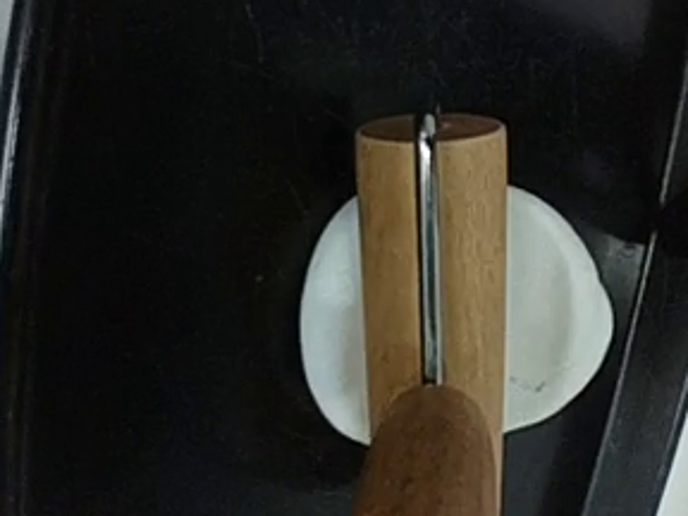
Find a wooden rolling pin and give the pixel. It may not be in the frame, in which case answer unknown. -> (471, 254)
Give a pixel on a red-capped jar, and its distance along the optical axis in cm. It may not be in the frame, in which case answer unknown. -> unknown
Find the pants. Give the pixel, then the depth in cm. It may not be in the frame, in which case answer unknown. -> unknown
What's the z-distance of the spot at (189, 450) from the camera? -> 17.5 cm
